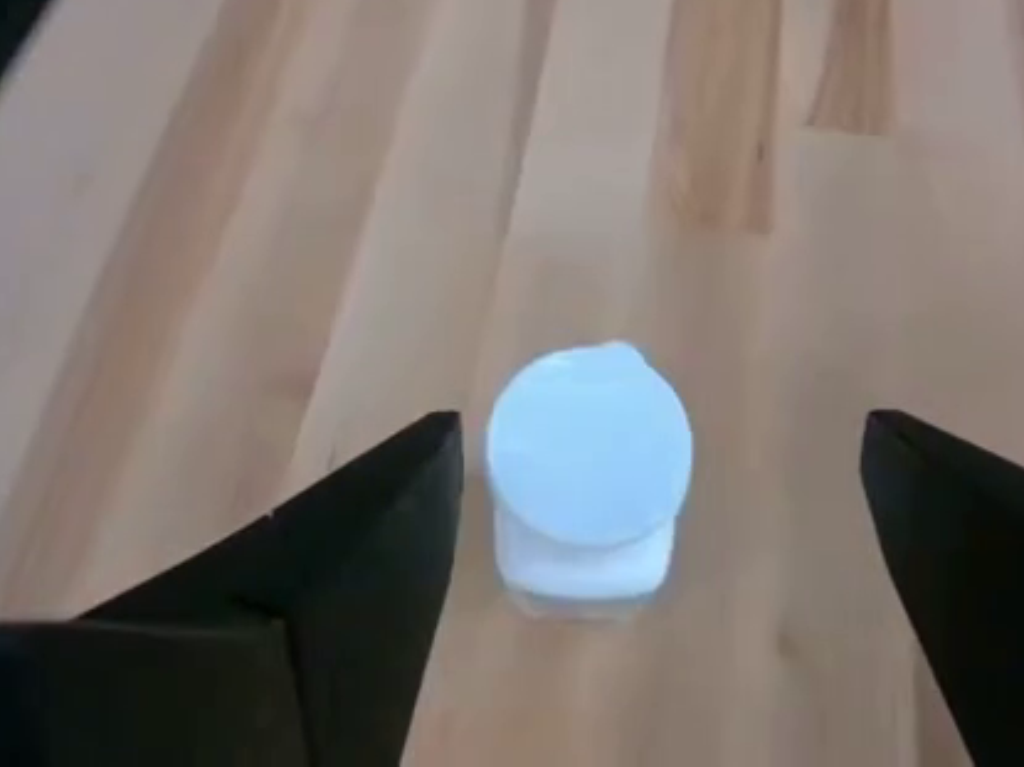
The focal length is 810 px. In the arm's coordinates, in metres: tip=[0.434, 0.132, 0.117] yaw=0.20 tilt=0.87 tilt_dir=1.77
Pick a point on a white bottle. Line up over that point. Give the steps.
White bottle: pixel (588, 432)
Going straight down, the gripper lands at: (661, 533)
Error right in the image: about -0.013 m
Error up in the image: about 0.017 m
Image right, in the arm's axes = (cos(yaw), sin(yaw)) = (cos(0.20), sin(0.20)) = (0.980, 0.199)
Image up, in the arm's axes = (-sin(yaw), cos(yaw)) = (-0.199, 0.980)
Move = error right * image right + error up * image up = -0.013 * (0.980, 0.199) + 0.017 * (-0.199, 0.980) = (-0.016, 0.014) m
New position = tip + move = (0.434, 0.132) + (-0.016, 0.014) = (0.418, 0.146) m
Distance to move = sqrt((-0.016)^2 + 0.014^2) = 0.021 m
Lined up before the move (within 0.02 m)? 0.021 >= 0.02, so no
